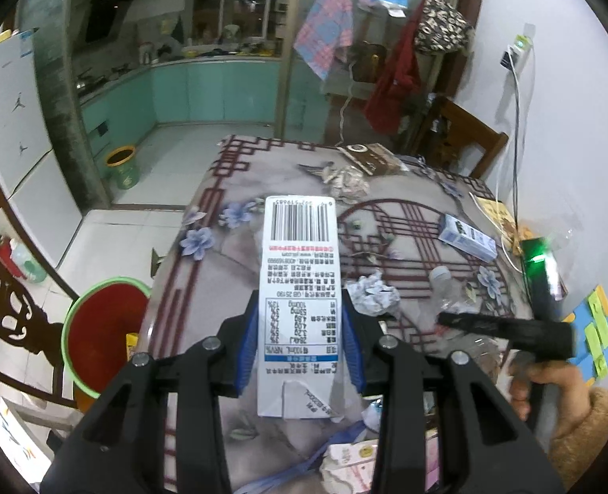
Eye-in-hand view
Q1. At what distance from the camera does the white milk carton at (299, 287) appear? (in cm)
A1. 11.2

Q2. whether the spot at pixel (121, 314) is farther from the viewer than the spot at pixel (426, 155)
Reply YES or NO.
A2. NO

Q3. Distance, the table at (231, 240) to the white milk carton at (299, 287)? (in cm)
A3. 30.2

